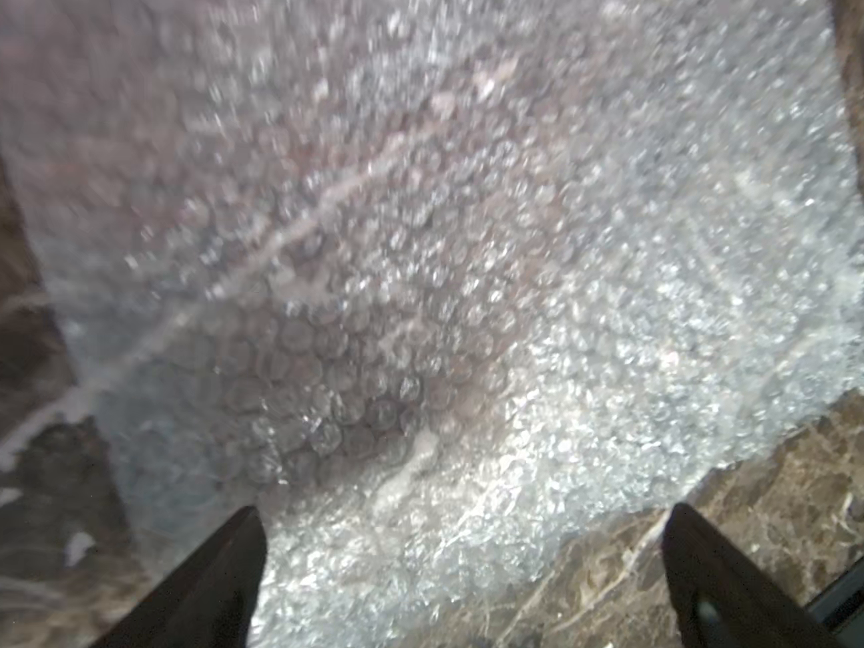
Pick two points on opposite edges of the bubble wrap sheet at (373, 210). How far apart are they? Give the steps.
Physical size ≈ 31.7 cm
Opposite edges: (56, 304), (837, 73)
Size in the image = √((837 - 56)² + (304 - 73)²) = 814 px
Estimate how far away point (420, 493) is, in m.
0.15
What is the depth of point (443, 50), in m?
0.16
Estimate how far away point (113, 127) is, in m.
0.13
